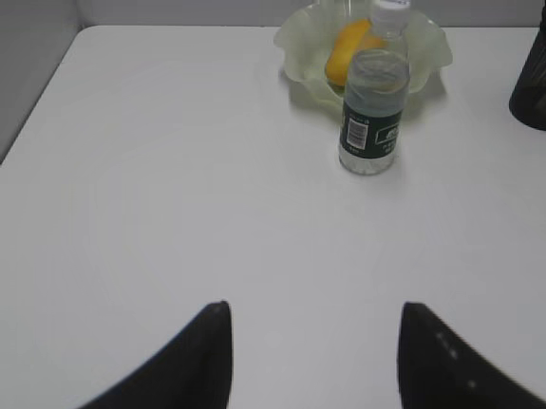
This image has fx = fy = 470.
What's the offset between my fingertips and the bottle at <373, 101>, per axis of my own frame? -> right by 5.8 centimeters, up by 1.7 centimeters and forward by 32.8 centimeters
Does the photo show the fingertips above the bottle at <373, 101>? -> no
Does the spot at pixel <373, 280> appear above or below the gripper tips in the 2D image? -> above
